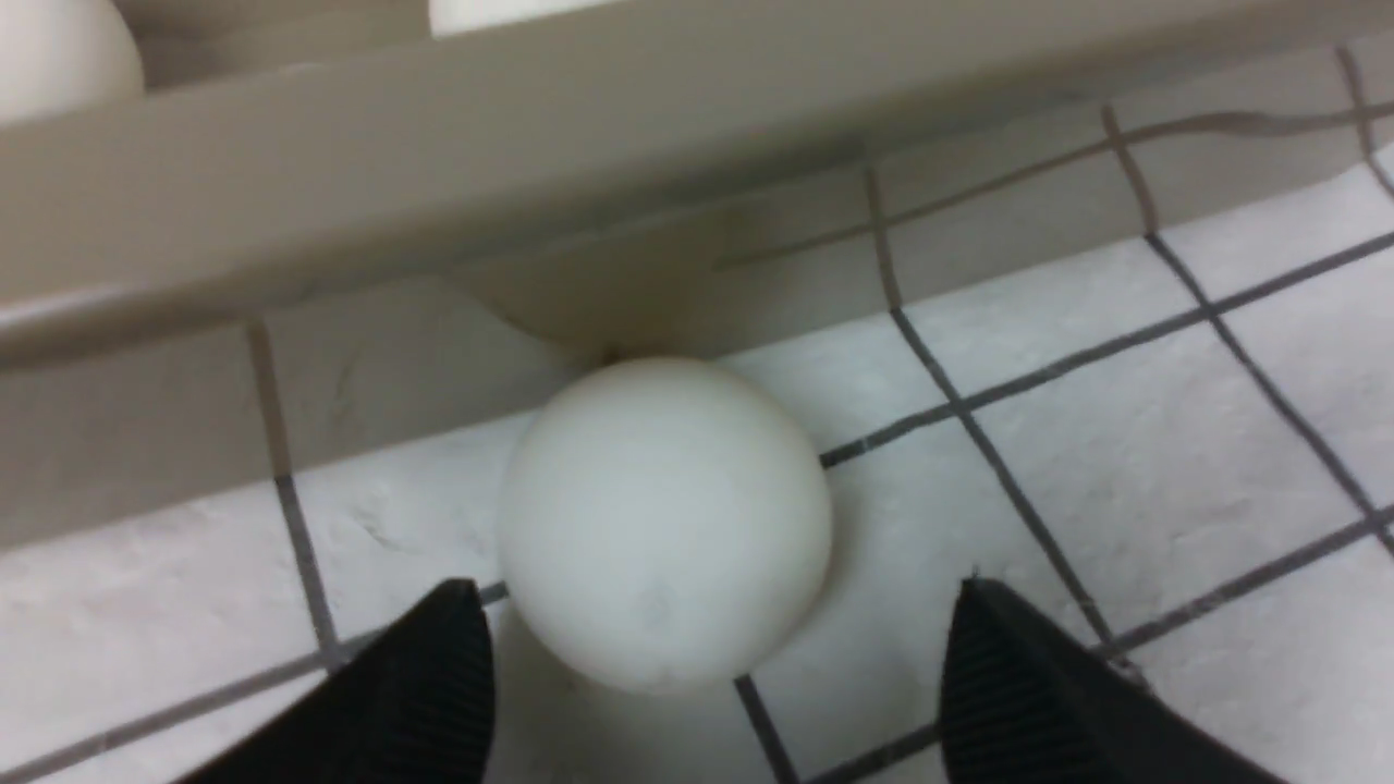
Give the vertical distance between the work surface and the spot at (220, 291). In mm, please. 86 millimeters
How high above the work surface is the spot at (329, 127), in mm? 88 millimeters
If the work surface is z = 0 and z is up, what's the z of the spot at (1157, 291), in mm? 0 millimeters
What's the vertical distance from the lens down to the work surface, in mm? 136 millimeters
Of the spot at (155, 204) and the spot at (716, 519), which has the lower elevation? the spot at (716, 519)
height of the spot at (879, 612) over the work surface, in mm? 0 millimeters
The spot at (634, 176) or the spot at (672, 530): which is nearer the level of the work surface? the spot at (672, 530)
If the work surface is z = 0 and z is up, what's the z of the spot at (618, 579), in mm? 29 millimeters
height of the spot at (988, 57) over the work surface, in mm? 88 millimeters
